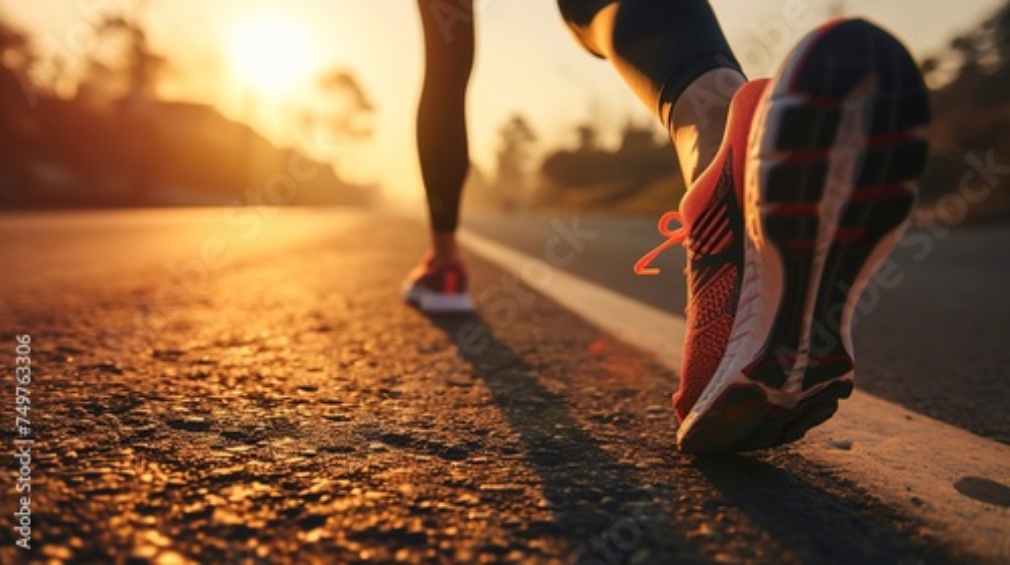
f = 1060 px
[request] Tell me the distance from the viewpoint to the point at (x=647, y=3).
[reply] Seen from the camera, the point at (x=647, y=3) lies at a depth of 78.8 centimetres.
[request] 100 centimetres: is the red running shoe at (x=794, y=235) farther than that from the camera? Answer yes or no.
[reply] no
[request] Give me the range from the camera to the point at (x=893, y=132).
[reply] Relative to the camera, the point at (x=893, y=132) sits at a depth of 57.5 centimetres.
[request] From the camera, how far is the point at (x=732, y=176)?
[reply] The estimated depth of the point at (x=732, y=176) from the camera is 65.9 centimetres.
[request] depth of the point at (x=703, y=124)
[reply] The estimated depth of the point at (x=703, y=124) from the camera is 73.0 centimetres.
[request] Give the 3D distance separating the red running shoe at (x=794, y=235) and the point at (x=647, y=3).
[reply] The segment joining the red running shoe at (x=794, y=235) and the point at (x=647, y=3) has a length of 26.9 centimetres.
